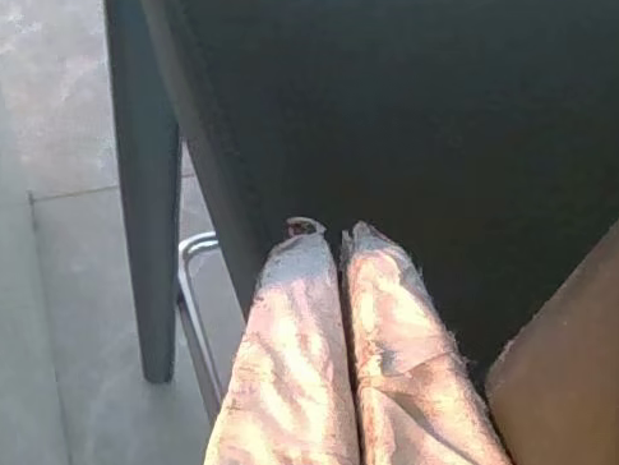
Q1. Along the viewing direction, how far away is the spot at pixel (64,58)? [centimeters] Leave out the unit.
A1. 103.6

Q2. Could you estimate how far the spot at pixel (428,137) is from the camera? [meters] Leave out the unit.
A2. 0.227

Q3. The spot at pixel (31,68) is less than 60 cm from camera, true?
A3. No.

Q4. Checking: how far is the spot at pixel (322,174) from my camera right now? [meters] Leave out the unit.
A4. 0.217

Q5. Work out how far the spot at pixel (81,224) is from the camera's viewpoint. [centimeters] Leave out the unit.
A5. 88.3

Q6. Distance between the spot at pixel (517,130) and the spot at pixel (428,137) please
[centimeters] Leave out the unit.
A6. 2.6

